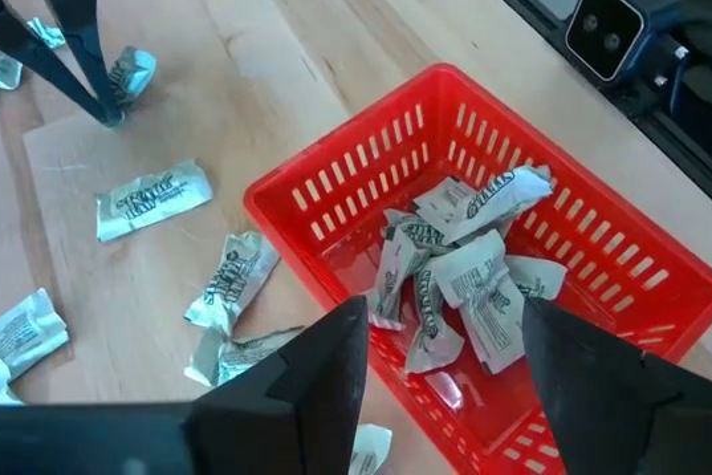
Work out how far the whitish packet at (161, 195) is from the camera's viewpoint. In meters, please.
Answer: ~0.232 m.
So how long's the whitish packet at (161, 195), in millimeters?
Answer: ~60 mm.
